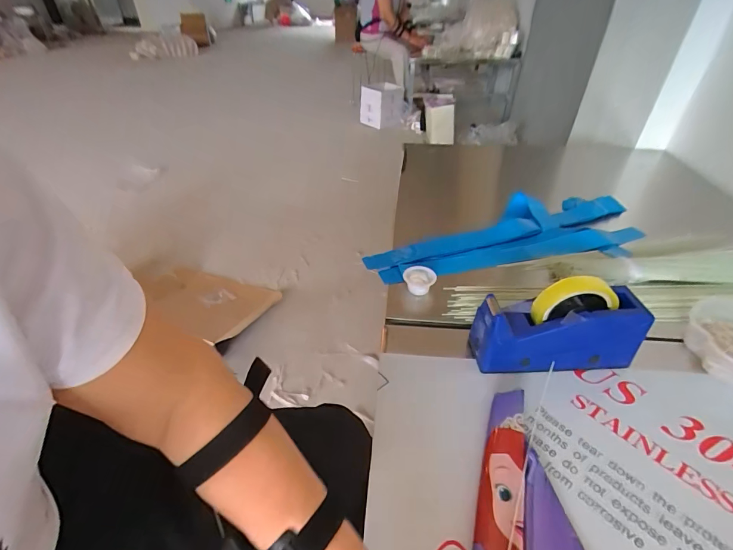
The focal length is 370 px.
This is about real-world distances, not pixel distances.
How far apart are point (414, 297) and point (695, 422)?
38.7cm

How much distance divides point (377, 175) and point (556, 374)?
1.159m

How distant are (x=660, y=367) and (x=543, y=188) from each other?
3.326 ft

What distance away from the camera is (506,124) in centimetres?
216.3

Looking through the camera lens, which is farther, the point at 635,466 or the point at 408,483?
the point at 408,483

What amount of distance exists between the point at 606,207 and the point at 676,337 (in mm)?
345

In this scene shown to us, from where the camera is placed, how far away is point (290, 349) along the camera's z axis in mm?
1148

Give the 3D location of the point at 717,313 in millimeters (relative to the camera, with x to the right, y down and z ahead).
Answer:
(513, 56, 541)

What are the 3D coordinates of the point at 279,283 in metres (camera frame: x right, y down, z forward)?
(-0.321, 0.030, 1.364)

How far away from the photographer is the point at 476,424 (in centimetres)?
53.0

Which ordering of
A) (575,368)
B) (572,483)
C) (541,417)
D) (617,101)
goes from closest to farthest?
(572,483)
(541,417)
(575,368)
(617,101)

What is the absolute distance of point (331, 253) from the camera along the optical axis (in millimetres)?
1360

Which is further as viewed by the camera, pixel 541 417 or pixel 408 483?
pixel 408 483

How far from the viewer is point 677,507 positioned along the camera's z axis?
0.372m

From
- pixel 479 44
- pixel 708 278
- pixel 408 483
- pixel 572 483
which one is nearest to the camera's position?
pixel 572 483

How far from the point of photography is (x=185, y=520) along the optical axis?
0.341 metres

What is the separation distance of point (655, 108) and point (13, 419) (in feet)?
4.613

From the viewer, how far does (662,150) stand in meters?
1.086

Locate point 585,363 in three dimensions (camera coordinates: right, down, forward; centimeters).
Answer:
(28.7, 11.6, 48.6)

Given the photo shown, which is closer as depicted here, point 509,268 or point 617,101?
point 509,268

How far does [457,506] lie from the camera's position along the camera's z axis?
1.742 feet

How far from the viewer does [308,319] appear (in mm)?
1193

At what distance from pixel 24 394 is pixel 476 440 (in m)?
0.509
